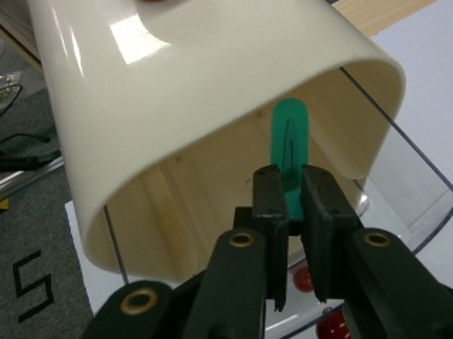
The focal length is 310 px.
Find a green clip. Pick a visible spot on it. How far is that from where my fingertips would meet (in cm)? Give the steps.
Where the fingertips would meet: pixel (291, 190), depth ≈ 11.4 cm
Green clip: pixel (290, 113), depth ≈ 13.1 cm
Ahead = object depth − fingertip depth = 13.1 − 11.4 = 1.7 cm
Right of the fingertips ≈ 0.1 cm
Down from the fingertips ≈ -3.1 cm
Straight-line distance = √(ahead² + right² + down²) = √(1.7² + 0.1² + (-3.1)²) = 3.5 cm
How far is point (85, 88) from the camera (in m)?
0.096
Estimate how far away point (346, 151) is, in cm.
18.3
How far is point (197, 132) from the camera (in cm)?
7.9
